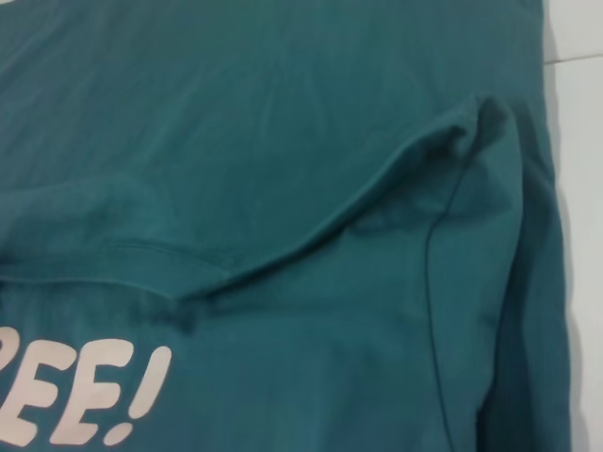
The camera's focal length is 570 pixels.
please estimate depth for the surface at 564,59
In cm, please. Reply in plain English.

Looking through the camera, the surface at 564,59 is about 29.0 centimetres away.

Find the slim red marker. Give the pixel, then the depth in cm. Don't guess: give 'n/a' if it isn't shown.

n/a

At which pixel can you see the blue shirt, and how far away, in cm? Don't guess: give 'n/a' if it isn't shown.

282,141, 33.1 centimetres

